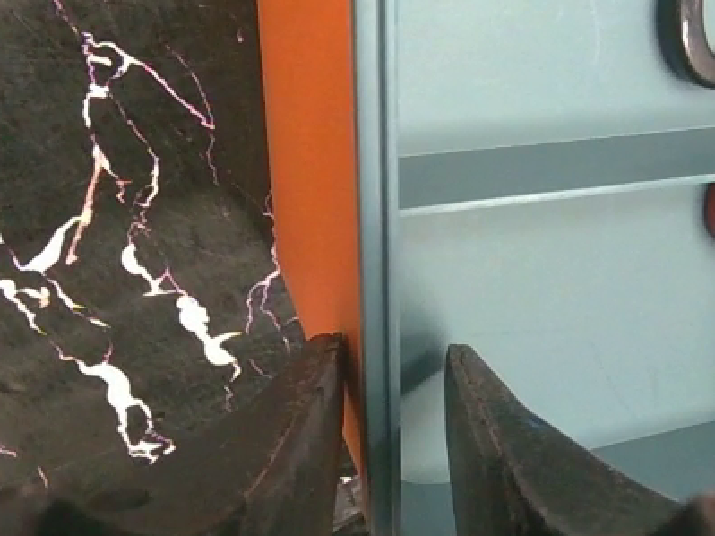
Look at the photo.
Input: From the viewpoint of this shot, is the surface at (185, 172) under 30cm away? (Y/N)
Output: Y.
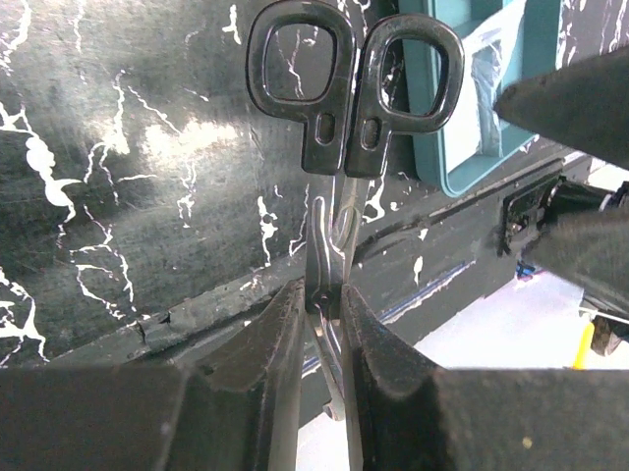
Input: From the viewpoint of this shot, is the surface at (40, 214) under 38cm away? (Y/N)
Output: Y.
